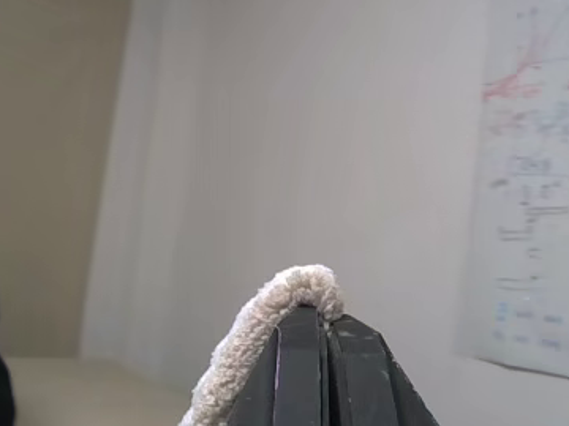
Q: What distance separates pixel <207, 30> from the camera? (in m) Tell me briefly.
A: In camera coordinates, pixel <207, 30> has a depth of 2.87 m.
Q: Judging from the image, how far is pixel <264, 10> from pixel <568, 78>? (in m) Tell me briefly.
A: The actual distance between pixel <264, 10> and pixel <568, 78> is close to 1.36 m.
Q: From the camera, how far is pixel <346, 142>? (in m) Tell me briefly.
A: Relative to the camera, pixel <346, 142> sits at a depth of 2.07 m.
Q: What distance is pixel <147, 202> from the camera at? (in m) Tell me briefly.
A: From the viewpoint of this photo, pixel <147, 202> is 2.91 m away.
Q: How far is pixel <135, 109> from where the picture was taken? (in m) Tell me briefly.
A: Looking through the camera, pixel <135, 109> is about 2.93 m away.
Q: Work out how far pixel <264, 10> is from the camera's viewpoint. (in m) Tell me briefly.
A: The camera sees pixel <264, 10> at a depth of 2.56 m.
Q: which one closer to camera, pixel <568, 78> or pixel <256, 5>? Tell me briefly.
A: Of pixel <568, 78> and pixel <256, 5>, the camera is closer to pixel <568, 78>.
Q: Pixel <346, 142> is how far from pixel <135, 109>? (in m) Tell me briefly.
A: The vector from pixel <135, 109> to pixel <346, 142> has a length of 1.27 m.
